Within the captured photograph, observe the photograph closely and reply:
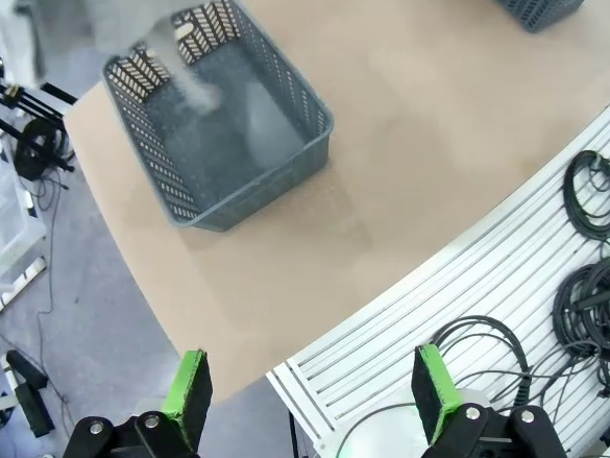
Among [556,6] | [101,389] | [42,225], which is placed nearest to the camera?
[556,6]

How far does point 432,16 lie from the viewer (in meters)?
0.56

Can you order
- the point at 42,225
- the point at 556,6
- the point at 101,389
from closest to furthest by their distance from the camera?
the point at 556,6, the point at 101,389, the point at 42,225

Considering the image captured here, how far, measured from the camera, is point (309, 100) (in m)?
0.45

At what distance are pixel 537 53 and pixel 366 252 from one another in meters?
0.48

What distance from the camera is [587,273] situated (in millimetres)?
588

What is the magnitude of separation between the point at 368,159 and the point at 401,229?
0.11 m

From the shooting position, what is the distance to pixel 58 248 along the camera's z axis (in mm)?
1537

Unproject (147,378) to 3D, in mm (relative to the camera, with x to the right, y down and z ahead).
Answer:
(-667, 630, 1412)

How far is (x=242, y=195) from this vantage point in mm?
430

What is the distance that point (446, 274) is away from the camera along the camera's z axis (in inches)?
25.10

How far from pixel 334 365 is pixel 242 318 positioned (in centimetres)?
21.5

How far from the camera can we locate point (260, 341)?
20.11 inches

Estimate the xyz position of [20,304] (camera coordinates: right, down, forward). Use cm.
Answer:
(-146.5, 38.1, 151.5)

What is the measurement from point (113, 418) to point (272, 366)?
1.37 meters

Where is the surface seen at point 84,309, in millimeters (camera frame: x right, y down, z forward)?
(-998, 361, 1480)

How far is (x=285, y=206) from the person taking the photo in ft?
1.76

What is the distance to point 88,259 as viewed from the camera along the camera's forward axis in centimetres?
151.5

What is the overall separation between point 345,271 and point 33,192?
1.84 metres

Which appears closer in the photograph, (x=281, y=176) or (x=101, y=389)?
(x=281, y=176)

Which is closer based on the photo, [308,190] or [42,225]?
[308,190]

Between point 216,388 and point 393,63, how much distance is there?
569 millimetres

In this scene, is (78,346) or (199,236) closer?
(199,236)
